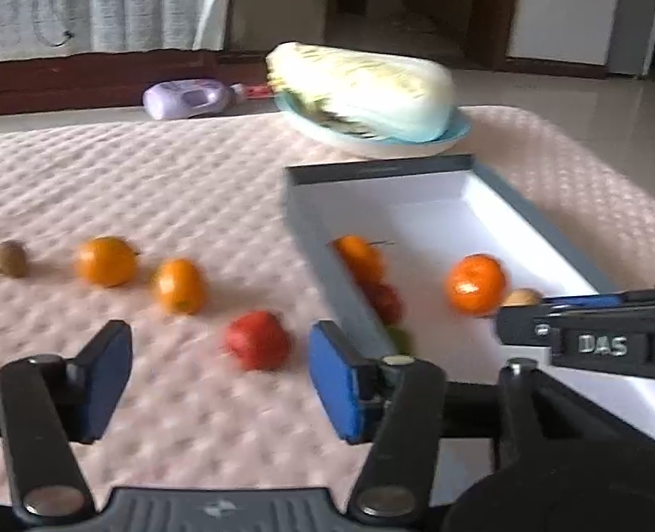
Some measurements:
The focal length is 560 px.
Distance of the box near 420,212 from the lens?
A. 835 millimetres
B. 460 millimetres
B.
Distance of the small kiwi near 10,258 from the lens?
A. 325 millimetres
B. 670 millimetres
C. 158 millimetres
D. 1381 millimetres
A.
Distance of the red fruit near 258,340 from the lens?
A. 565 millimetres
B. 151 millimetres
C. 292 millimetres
C.
